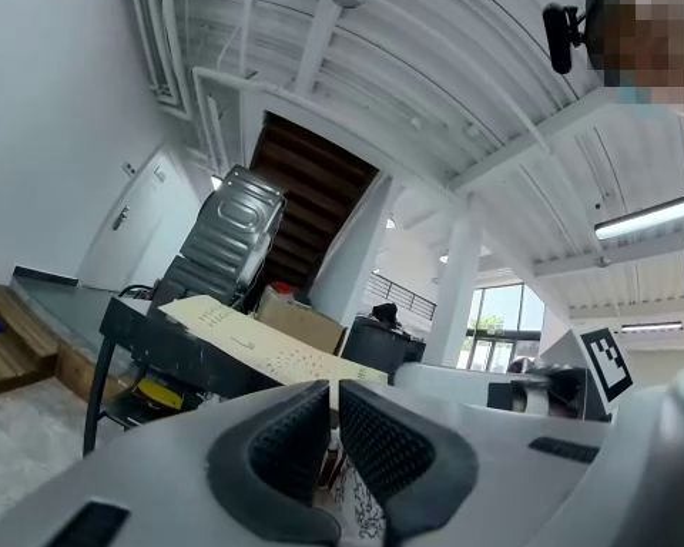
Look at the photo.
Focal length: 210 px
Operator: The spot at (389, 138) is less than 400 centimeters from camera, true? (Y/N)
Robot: Y.
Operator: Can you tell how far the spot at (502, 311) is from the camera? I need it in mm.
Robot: Somewhere near 4622 millimeters.
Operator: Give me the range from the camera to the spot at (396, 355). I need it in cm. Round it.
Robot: 158 centimeters, roughly.
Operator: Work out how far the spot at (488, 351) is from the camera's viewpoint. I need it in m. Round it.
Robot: 4.57 meters or so.
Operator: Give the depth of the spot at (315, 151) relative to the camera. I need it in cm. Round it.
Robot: Maybe 174 centimeters.
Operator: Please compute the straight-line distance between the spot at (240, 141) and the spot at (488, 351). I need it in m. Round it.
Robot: Looks like 6.32 meters.
